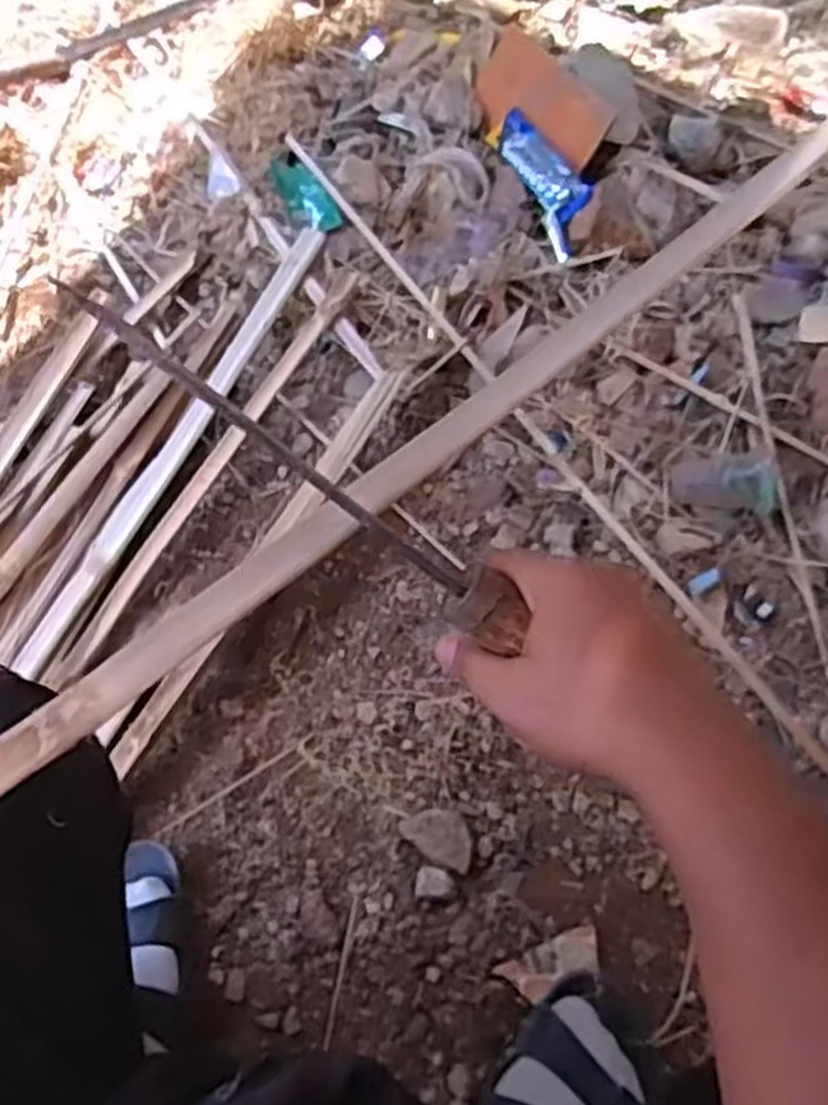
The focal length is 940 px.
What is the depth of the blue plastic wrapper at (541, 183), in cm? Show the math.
Opposite edges: (503, 122), (572, 253)
True size ≈ 16.3 cm
Size in the image = √((572 - 503)² + (253 - 122)²) = 148 px
Distance from the camera = focal length · true size / size in the image = 940 · 16.3 / 148 = 103.5 cm
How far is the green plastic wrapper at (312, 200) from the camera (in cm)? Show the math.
Opposite edges: (275, 159), (331, 233)
True size ≈ 10.7 cm
Size in the image = √((331 - 275)² + (233 - 159)²) = 93 px
Distance from the camera = focal length · true size / size in the image = 940 · 10.7 / 93 = 108.2 cm
